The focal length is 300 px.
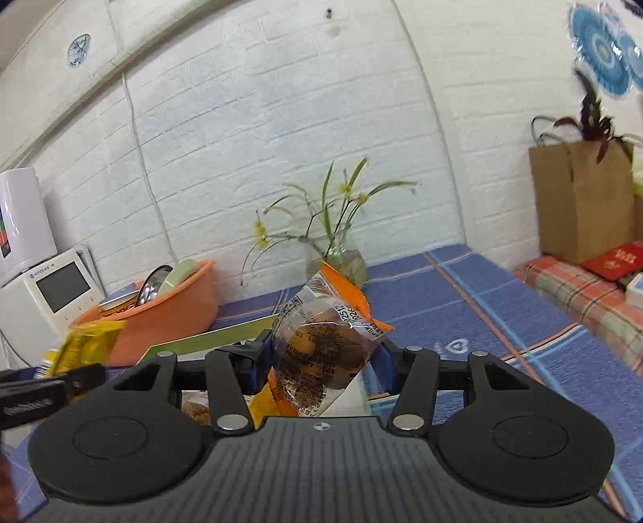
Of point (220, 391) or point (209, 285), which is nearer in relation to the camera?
point (220, 391)

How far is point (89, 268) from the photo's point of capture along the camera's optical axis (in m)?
0.680

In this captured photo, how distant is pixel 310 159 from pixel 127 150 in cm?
46.8

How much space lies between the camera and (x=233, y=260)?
2.196 ft

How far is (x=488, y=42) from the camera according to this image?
479 millimetres

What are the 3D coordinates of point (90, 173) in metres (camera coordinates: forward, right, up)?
(0.618, -0.642, 0.241)

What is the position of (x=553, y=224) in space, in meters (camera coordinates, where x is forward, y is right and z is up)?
(0.529, 0.524, 0.084)

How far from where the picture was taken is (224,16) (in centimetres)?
49.5

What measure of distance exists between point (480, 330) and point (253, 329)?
0.922 ft

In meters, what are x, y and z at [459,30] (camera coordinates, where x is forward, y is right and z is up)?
(0.479, 0.311, 0.528)

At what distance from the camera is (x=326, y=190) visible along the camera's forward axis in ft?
1.995

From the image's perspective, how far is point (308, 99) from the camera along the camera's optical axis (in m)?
0.559

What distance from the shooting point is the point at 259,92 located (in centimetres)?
55.7

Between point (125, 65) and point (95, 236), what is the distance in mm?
481

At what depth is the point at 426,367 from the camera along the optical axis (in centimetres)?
8.1

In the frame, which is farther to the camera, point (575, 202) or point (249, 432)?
point (575, 202)

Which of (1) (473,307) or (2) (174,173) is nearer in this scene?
(1) (473,307)

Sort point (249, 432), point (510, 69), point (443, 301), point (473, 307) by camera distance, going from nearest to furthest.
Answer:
1. point (249, 432)
2. point (473, 307)
3. point (443, 301)
4. point (510, 69)

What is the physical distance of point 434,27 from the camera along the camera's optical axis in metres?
0.484

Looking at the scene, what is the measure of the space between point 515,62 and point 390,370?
30.70 inches

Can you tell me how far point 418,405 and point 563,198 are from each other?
2.135 feet

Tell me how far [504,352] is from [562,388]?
84 millimetres

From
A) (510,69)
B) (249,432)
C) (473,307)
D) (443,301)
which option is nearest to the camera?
(249,432)
